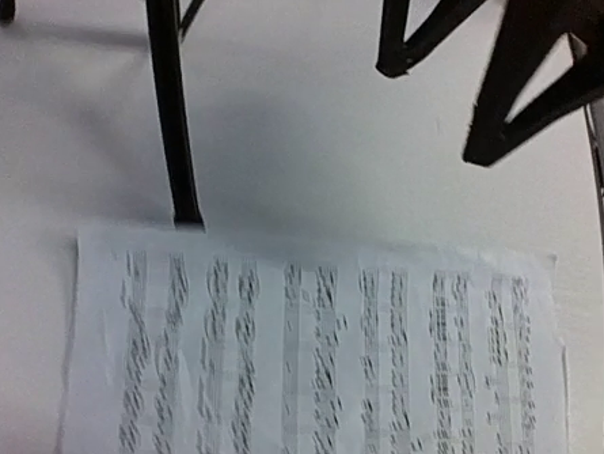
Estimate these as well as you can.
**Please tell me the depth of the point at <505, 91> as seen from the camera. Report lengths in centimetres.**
roughly 13.1 centimetres

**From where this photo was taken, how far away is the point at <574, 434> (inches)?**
roughly 9.4 inches

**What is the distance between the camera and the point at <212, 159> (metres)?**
roughly 0.293 metres

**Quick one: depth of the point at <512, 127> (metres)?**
roughly 0.150 metres

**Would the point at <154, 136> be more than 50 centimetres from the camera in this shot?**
no

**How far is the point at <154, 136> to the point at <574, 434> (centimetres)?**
roughly 33.9 centimetres

